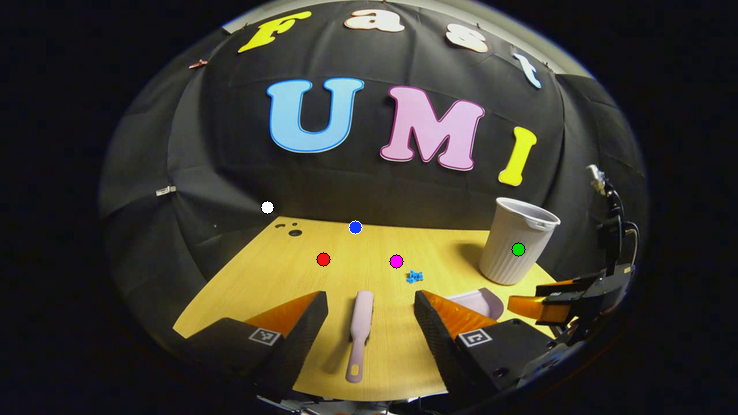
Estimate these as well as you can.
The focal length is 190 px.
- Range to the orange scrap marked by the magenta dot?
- 545 millimeters
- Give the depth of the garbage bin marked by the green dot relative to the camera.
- 355 millimeters
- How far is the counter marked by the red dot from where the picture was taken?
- 545 millimeters
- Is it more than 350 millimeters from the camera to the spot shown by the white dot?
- yes
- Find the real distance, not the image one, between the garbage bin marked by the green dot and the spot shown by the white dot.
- 925 millimeters
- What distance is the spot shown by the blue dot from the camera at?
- 770 millimeters
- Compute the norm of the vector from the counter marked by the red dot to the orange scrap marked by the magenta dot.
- 230 millimeters
